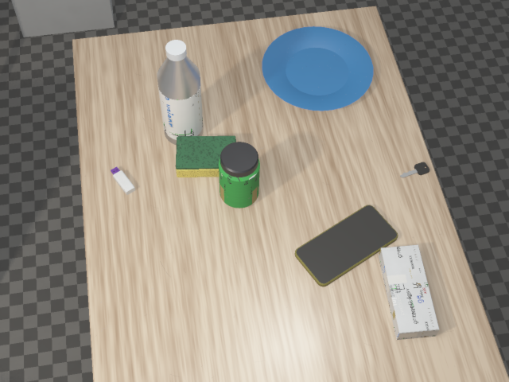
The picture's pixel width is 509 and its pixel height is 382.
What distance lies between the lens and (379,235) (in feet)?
3.887

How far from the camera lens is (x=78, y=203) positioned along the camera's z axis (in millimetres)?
2204

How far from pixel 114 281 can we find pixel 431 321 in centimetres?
45.9

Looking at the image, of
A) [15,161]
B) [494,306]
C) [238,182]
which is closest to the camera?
[238,182]

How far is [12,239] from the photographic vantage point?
2.137 meters

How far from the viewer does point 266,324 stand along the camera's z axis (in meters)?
1.112

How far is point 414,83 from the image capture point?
246.6cm

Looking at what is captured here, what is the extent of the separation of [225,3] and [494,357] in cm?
182.9

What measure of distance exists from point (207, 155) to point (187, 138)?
1.85 inches

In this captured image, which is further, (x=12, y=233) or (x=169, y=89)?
(x=12, y=233)

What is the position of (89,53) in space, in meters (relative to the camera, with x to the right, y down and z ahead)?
(-0.293, -0.243, 1.384)

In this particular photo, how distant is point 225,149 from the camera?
1152mm

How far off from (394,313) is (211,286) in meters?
0.265

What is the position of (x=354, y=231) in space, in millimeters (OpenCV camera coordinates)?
(152, 61, 1188)

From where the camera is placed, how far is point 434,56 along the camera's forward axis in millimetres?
2531

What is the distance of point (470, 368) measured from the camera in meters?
1.083

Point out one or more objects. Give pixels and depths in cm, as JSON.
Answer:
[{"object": "sponge", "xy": [200, 155], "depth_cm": 123.3}, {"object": "phone", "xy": [345, 245], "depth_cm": 117.5}]

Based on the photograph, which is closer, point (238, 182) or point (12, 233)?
point (238, 182)
